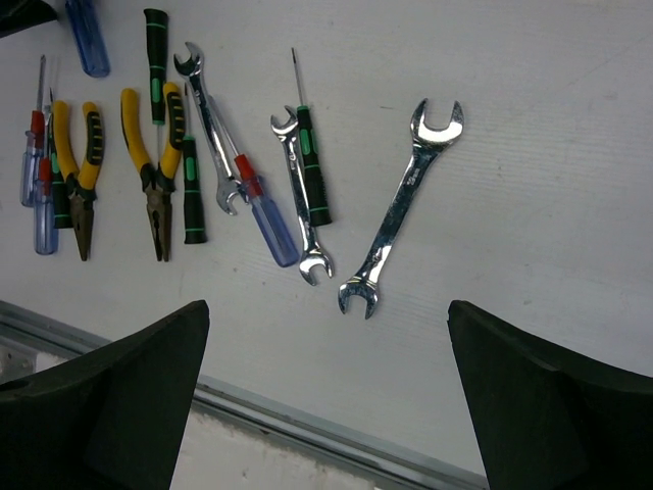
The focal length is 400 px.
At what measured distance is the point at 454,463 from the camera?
322 millimetres

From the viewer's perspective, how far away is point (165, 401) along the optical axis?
0.111 m

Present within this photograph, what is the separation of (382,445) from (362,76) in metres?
0.304

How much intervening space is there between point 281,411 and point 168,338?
0.284m

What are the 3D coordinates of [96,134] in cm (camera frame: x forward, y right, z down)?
(38.9, -23.0, -11.1)

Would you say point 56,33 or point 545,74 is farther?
point 56,33

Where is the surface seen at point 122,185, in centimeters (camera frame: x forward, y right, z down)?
(39.9, -20.8, -6.2)

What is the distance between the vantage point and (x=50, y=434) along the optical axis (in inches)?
2.61

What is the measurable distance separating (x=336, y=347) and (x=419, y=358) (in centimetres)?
7.0

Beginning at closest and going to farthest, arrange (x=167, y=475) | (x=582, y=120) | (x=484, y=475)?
(x=167, y=475) < (x=582, y=120) < (x=484, y=475)

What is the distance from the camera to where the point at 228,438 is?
387 mm

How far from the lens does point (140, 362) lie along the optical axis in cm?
9.7

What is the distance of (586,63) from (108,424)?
0.322 m

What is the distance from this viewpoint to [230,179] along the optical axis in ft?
1.162

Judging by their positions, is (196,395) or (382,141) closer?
(382,141)

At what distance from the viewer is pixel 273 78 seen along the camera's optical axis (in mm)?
334

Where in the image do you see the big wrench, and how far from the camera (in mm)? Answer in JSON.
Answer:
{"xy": [403, 209], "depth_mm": 310}

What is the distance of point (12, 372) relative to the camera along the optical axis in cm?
47.1
